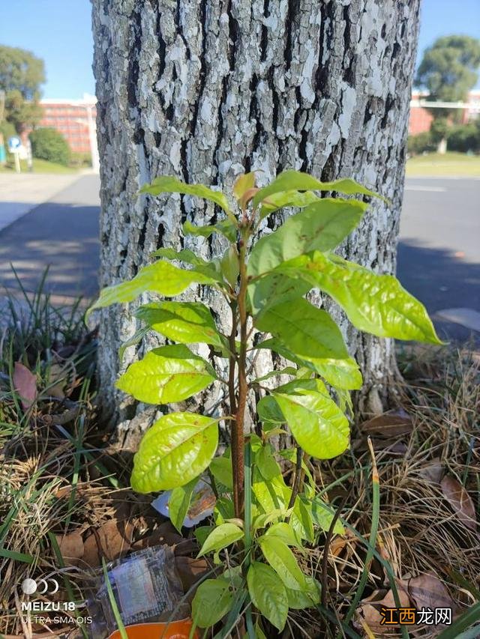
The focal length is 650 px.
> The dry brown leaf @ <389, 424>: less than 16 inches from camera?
No
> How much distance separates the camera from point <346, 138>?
32.1 inches
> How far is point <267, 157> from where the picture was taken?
31.3 inches
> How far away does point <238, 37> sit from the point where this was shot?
29.8 inches
